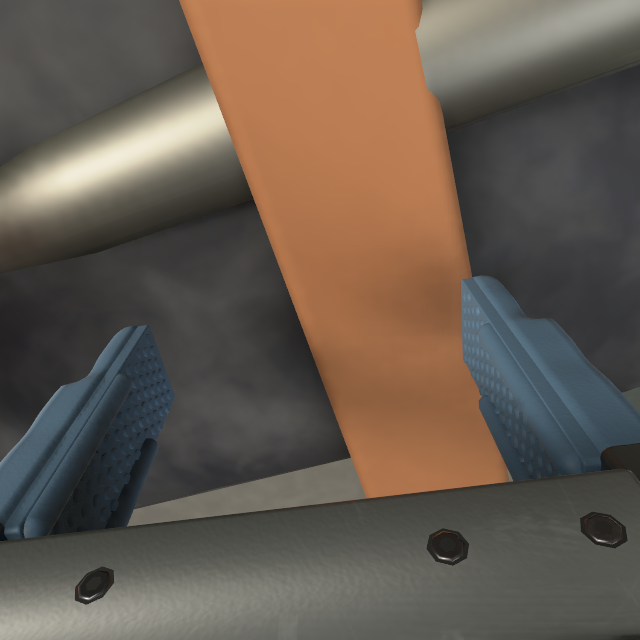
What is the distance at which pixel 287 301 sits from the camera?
184 millimetres

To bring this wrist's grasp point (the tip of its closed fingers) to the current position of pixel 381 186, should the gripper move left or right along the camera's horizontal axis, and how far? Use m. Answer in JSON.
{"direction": "right", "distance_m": 0.021}

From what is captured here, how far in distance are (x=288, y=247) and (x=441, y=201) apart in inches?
1.89

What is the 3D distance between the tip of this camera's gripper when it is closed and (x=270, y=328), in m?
0.04

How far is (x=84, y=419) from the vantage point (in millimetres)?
110

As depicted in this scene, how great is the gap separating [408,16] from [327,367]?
107 mm

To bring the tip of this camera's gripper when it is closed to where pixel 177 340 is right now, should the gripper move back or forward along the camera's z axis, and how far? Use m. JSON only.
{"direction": "forward", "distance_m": 0.038}

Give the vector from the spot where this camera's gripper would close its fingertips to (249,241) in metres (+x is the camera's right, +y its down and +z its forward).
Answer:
(-0.022, -0.034, 0.020)

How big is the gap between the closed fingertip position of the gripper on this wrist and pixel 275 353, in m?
0.04

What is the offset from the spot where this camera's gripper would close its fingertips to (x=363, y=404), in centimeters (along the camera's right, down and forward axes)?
(1.9, 2.4, 2.6)

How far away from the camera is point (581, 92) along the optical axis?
151mm

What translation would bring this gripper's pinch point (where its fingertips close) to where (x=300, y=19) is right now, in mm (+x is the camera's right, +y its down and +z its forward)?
(-2, -82, -30)

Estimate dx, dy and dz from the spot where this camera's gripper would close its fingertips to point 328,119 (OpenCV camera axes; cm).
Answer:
(0.6, -6.2, -1.9)

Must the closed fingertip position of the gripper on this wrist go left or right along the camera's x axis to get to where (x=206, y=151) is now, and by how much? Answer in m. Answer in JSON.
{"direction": "left", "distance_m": 0.030}

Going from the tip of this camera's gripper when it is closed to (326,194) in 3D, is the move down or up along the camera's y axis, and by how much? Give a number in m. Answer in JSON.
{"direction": "up", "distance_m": 0.044}

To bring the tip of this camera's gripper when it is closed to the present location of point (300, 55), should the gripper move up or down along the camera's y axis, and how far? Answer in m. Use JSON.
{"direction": "up", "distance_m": 0.075}

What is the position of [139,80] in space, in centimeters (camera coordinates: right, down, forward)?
(-5.5, -7.3, 14.9)

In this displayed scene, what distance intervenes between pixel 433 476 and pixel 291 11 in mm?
167

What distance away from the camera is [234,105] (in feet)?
0.43

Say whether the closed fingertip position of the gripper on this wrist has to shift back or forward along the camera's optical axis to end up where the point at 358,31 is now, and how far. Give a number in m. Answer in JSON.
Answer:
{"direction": "back", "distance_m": 0.029}
